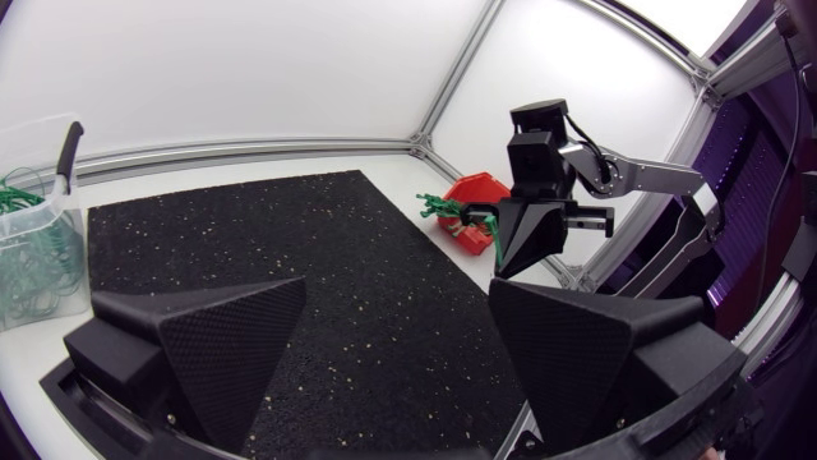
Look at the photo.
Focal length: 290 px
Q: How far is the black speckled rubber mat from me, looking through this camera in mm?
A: 358 mm
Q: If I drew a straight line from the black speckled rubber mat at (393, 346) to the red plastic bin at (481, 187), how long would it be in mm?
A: 546 mm
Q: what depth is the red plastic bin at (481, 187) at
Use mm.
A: 782 mm
